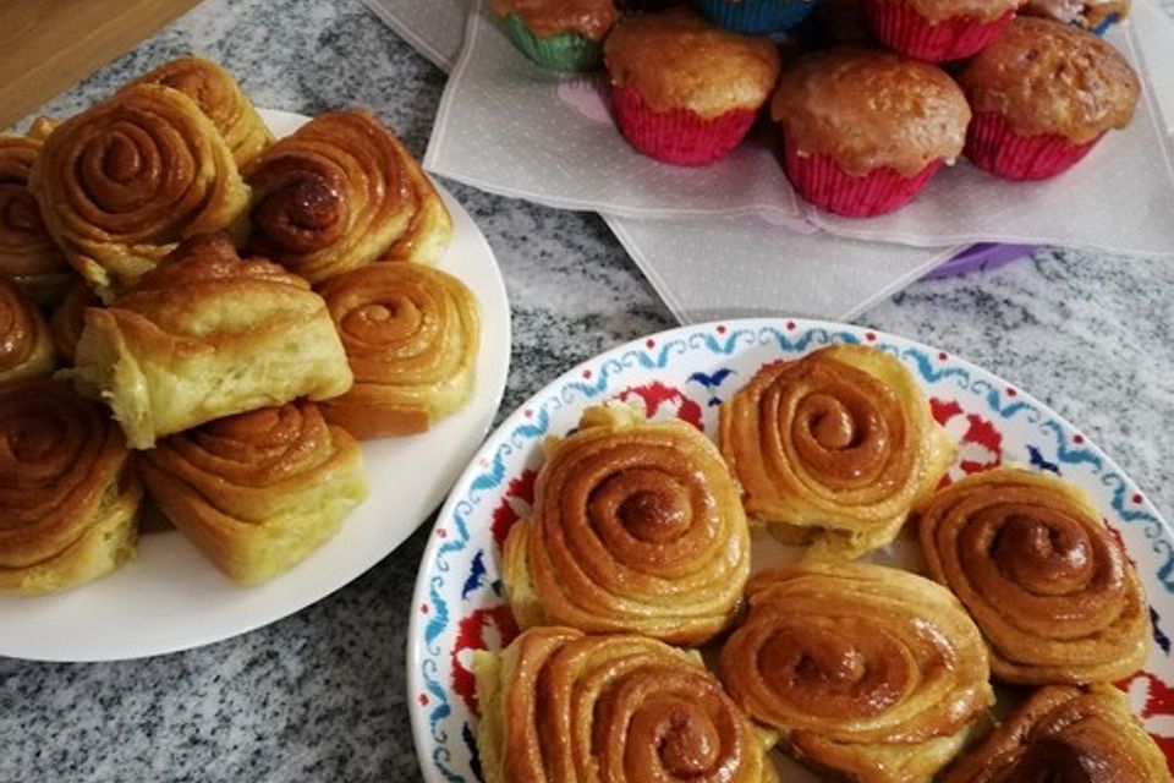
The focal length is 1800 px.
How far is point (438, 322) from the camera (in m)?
0.606
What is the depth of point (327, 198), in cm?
60.6
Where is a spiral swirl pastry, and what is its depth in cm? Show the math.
Location: (630, 534)
Edge pixels: (503, 553), (745, 516)
Size in pixels = √((745 - 503)² + (553 - 516)²) = 245 px
Physical size ≈ 7.6 cm
Depth = focal length × physical size / size in pixels = 1800 × 7.6 / 245 = 55.8 cm
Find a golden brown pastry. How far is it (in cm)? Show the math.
Location: (207, 343)
Edge pixels: (65, 372), (332, 323)
Size in pixels = √((332 - 65)² + (372 - 323)²) = 271 px
Physical size ≈ 8.4 cm
Depth = focal length × physical size / size in pixels = 1800 × 8.4 / 271 = 55.8 cm
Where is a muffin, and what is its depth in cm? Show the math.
Location: (866, 127)
Edge pixels: (783, 135), (969, 120)
Size in pixels = √((969 - 783)² + (135 - 120)²) = 187 px
Physical size ≈ 7.0 cm
Depth = focal length × physical size / size in pixels = 1800 × 7.0 / 187 = 67.4 cm
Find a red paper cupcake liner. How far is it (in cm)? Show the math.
Location: (851, 186)
Edge pixels: (786, 175), (920, 191)
Size in pixels = √((920 - 786)² + (191 - 175)²) = 135 px
Physical size ≈ 5.2 cm
Depth = focal length × physical size / size in pixels = 1800 × 5.2 / 135 = 69.3 cm
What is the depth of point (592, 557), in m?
0.555
